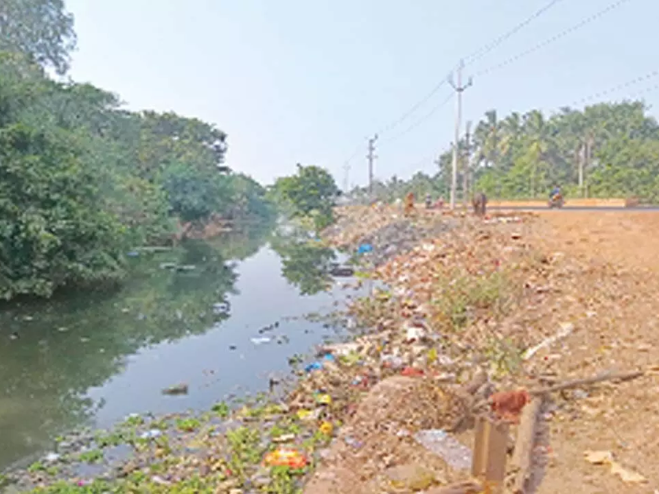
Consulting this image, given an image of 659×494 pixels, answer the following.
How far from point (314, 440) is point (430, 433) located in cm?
104

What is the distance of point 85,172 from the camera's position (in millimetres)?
10473

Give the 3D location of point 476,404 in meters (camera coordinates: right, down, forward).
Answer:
(1.08, 1.16, 4.02)

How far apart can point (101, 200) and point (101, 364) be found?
5666 millimetres

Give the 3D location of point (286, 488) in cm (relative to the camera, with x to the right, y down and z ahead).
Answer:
(-28, 158, 358)

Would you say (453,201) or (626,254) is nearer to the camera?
(626,254)

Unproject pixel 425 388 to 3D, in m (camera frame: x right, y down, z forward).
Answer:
(0.71, 1.04, 4.02)

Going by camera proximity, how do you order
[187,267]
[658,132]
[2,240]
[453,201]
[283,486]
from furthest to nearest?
1. [658,132]
2. [453,201]
3. [187,267]
4. [2,240]
5. [283,486]

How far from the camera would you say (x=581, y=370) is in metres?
4.65

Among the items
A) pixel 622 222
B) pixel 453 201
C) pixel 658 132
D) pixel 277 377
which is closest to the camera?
pixel 277 377

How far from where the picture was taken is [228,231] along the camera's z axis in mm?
38305

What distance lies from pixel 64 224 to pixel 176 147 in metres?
25.4

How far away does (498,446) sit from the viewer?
2783 mm

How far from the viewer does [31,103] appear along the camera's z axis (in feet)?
34.4

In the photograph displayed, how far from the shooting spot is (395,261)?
1442 centimetres

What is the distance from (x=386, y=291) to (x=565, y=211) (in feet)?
24.4

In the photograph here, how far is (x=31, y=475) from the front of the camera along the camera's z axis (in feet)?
13.5

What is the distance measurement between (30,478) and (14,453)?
0.62 m

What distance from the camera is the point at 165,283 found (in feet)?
46.8

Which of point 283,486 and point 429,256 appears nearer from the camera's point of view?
point 283,486

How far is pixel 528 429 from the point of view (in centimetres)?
343

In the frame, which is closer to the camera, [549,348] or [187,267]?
[549,348]

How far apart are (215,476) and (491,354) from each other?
9.64 feet
